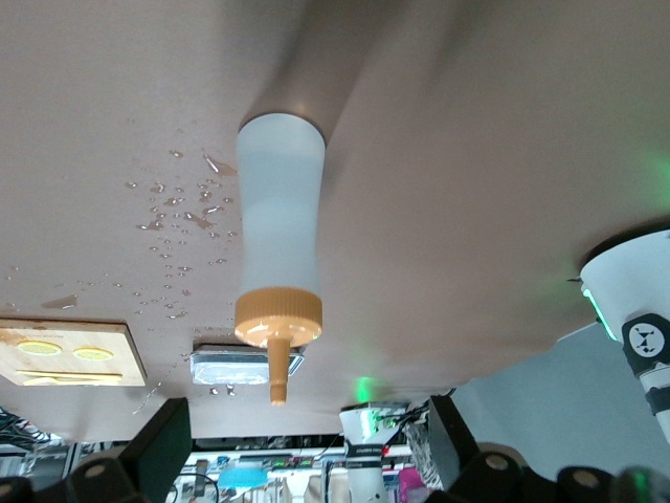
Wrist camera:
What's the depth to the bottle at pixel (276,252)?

I'd estimate 9.7 inches.

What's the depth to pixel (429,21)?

I'd estimate 9.7 inches.

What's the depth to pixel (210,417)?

I'd estimate 52.8 inches.

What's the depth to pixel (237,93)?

I'd estimate 11.1 inches.

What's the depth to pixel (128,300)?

I'd estimate 21.7 inches.

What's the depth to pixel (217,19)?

I'd estimate 9.4 inches.

